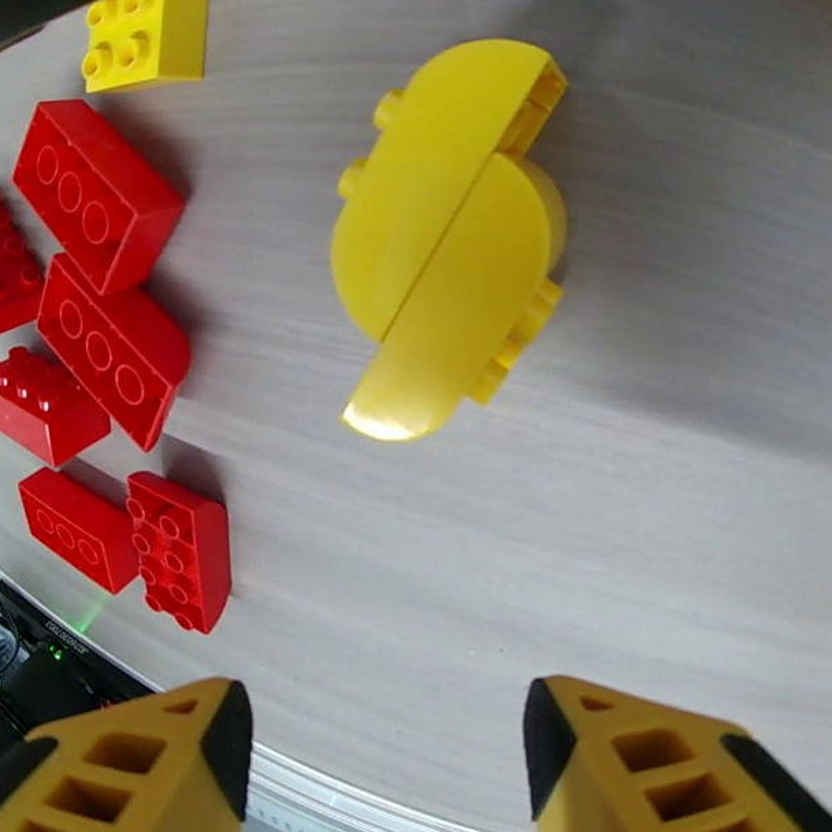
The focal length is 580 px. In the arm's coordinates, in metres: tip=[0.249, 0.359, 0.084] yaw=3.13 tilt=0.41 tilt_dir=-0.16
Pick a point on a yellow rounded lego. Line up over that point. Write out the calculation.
Yellow rounded lego: pixel (448, 236)
Spot straight below the gripper: (514, 505)
Gap right in the picture ≈ -0.009 m
Gap up in the picture ≈ 0.071 m
Picture right, in the arm's axes = (cos(yaw), sin(yaw)) = (cos(3.13), sin(3.13)) = (-1.000, 0.012)
Picture up, in the arm's axes = (-sin(yaw), cos(yaw)) = (-0.012, -1.000)
Move = gap right × picture right + gap up × picture up = -0.009 × (-1.000, 0.012) + 0.071 × (-0.012, -1.000) = (0.008, -0.071) m
Goal = tip + move = (0.249, 0.359) + (0.008, -0.071) = (0.257, 0.288) m
Length of the move = √(0.008² + (-0.071)²) = 0.071 m
Lined up already (within 0.02 m)? 0.071 ≥ 0.02, so no
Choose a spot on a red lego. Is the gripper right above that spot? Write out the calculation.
Red lego: pixel (101, 200)
Spot straight below the gripper: (514, 505)
Gap right in the picture ≈ -0.111 m
Gap up in the picture ≈ 0.084 m
Picture right, in the arm's axes = (cos(yaw), sin(yaw)) = (cos(3.13), sin(3.13)) = (-1.000, 0.012)
Picture up, in the arm's axes = (-sin(yaw), cos(yaw)) = (-0.012, -1.000)
Move = gap right × picture right + gap up × picture up = -0.111 × (-1.000, 0.012) + 0.084 × (-0.012, -1.000) = (0.110, -0.085) m
Goal = tip + move = (0.249, 0.359) + (0.110, -0.085) = (0.359, 0.274) m
Length of the move = √(0.110² + (-0.085)²) = 0.139 m
Lined up (within 0.02 m)? 0.139 ≥ 0.02, so no
